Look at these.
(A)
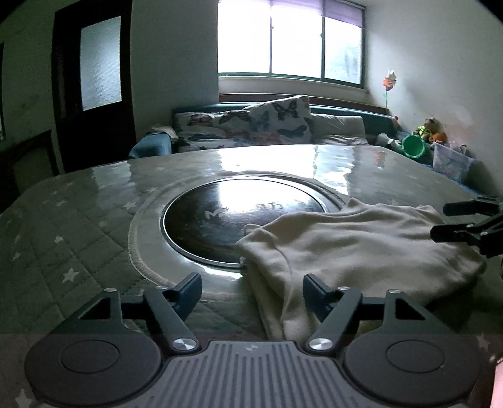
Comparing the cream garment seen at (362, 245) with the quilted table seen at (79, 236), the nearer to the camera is the cream garment.
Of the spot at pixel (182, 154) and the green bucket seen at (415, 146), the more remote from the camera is the green bucket seen at (415, 146).
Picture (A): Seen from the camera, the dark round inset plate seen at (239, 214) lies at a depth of 327 mm.
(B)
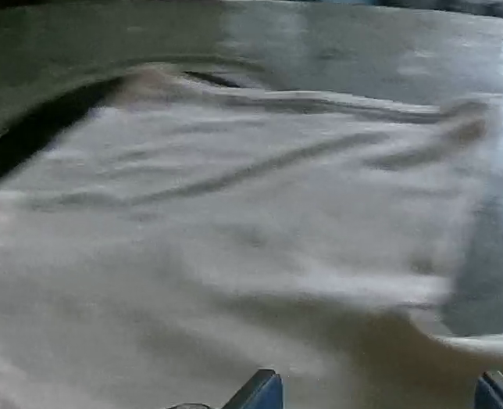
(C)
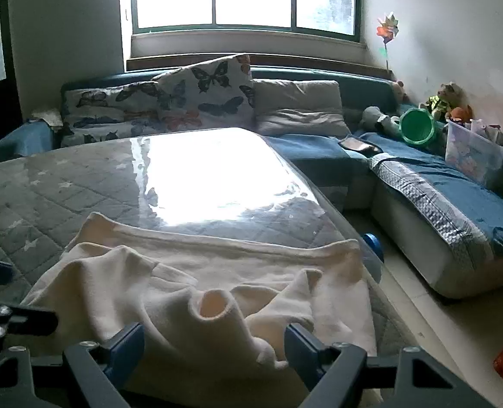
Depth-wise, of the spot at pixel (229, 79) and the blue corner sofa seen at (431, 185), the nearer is the blue corner sofa seen at (431, 185).
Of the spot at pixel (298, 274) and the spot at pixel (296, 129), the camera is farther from the spot at pixel (296, 129).
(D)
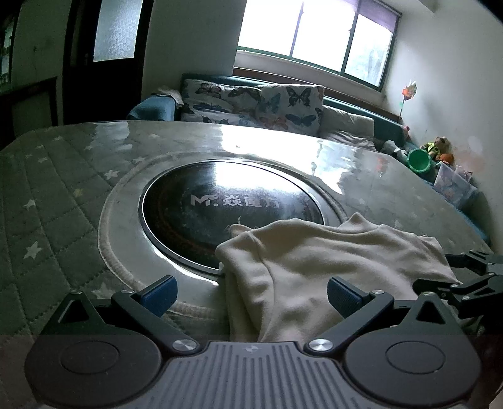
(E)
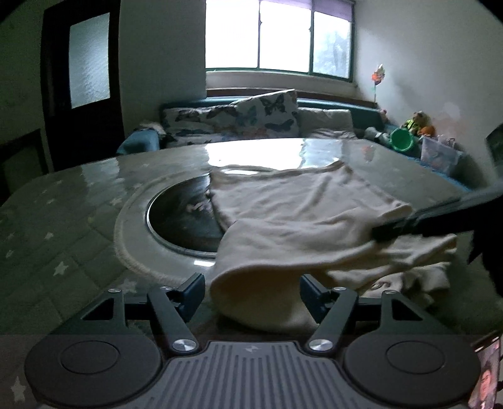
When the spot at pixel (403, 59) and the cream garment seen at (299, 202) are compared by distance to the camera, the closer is the cream garment seen at (299, 202).
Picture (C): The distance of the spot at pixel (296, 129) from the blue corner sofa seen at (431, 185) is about 803 mm.
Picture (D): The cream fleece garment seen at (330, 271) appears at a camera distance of 192 mm.
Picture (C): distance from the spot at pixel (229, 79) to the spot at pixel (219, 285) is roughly 1735 mm
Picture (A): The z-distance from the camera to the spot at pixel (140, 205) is 341 mm.
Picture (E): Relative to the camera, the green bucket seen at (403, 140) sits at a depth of 1789 mm.
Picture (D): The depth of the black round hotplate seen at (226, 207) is 283 mm.
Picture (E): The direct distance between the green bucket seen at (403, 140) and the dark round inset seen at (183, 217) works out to 2242 mm.
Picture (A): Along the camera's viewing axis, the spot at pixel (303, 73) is 2502 mm out.
